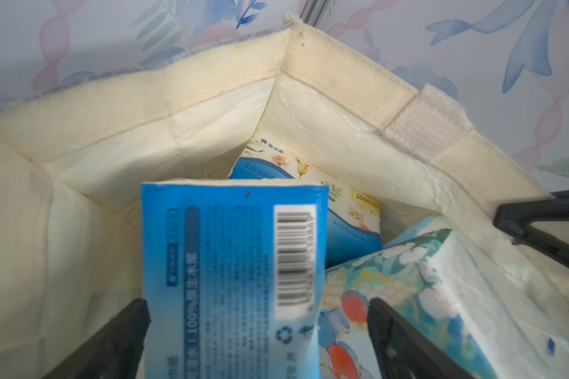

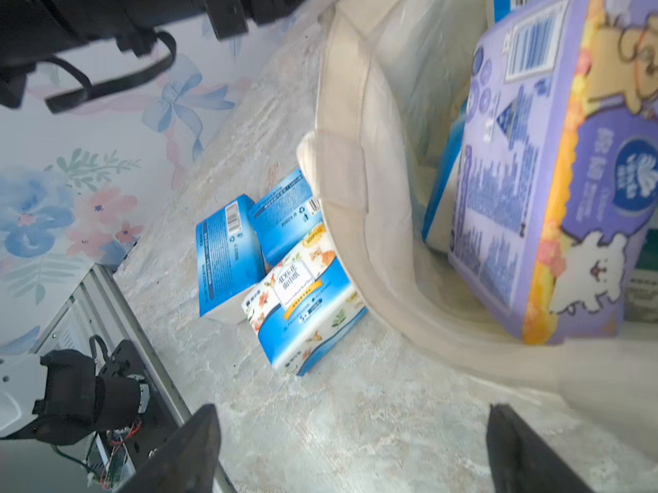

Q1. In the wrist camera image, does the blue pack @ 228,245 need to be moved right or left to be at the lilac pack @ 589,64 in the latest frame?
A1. Right

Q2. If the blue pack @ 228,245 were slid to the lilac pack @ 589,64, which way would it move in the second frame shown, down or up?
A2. Up

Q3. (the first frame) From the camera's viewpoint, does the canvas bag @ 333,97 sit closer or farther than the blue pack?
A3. Farther

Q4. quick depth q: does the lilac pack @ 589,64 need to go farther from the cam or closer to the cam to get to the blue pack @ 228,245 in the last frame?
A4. Farther

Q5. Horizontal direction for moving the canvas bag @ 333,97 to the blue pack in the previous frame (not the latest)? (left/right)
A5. Left

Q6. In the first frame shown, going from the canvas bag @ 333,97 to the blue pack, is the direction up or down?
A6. Down

